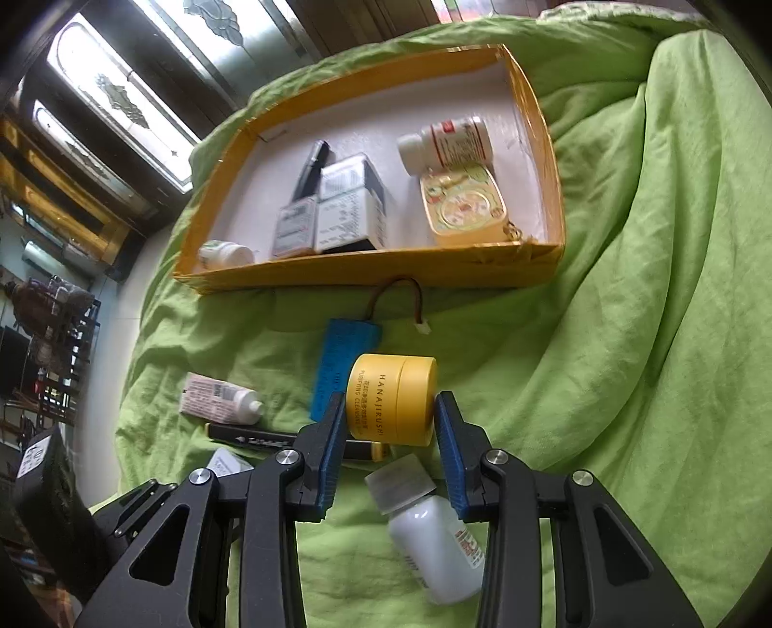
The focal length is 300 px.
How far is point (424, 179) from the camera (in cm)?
17.0
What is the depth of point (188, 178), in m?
1.289
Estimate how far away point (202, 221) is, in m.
0.253
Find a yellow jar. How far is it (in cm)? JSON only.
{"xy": [390, 393], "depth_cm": 11.1}
